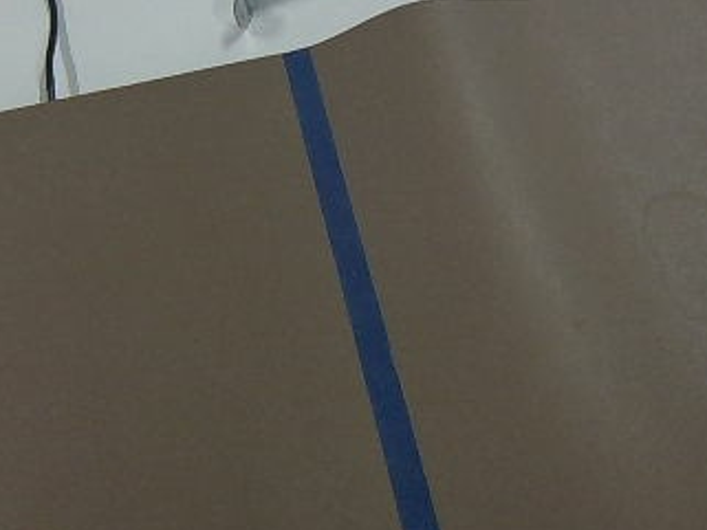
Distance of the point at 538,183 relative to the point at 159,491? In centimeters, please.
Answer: Approximately 15.5 cm
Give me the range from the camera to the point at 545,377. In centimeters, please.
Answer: Approximately 30.8 cm
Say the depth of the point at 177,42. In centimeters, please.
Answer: Approximately 52.5 cm
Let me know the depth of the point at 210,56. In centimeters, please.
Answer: Approximately 51.8 cm
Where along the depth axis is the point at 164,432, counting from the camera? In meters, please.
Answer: Approximately 0.311 m
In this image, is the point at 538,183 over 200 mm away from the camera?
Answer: Yes
